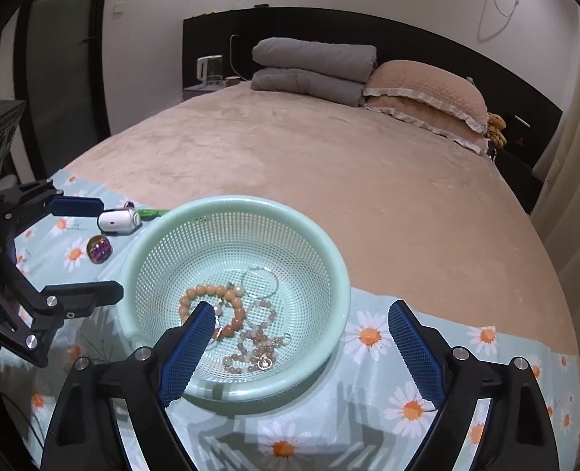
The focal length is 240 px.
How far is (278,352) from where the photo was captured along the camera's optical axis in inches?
8.79

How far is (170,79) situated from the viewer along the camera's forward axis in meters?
1.66

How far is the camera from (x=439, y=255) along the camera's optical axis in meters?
0.34

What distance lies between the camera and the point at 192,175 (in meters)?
0.44

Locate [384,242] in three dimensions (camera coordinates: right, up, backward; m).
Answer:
(0.144, -0.010, -0.353)

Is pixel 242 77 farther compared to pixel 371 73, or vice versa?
pixel 242 77

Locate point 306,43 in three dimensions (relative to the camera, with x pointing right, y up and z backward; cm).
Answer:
(7.7, 98.5, -95.9)

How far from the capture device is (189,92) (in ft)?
4.66

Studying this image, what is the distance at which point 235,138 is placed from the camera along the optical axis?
23.02 inches

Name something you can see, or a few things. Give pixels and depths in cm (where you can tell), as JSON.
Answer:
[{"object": "pale pink bead strand", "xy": [256, 347]}, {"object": "green strap", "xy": [153, 212], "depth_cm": 34.2}, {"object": "daisy-print cloth", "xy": [378, 391], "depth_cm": 19.2}, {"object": "mint green perforated basket", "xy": [142, 253], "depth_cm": 20.5}, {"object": "small white case", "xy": [118, 221], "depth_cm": 30.6}, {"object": "orange bead bracelet", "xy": [205, 291]}]

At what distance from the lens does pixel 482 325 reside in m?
0.24

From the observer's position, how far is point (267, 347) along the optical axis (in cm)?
22.8

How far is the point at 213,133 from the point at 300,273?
20.60 inches

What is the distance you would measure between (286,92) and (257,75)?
0.20m

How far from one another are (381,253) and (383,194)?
0.560ft

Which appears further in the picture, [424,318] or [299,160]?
[299,160]

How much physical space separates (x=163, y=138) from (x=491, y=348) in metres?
0.85

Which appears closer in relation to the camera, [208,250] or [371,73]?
[208,250]
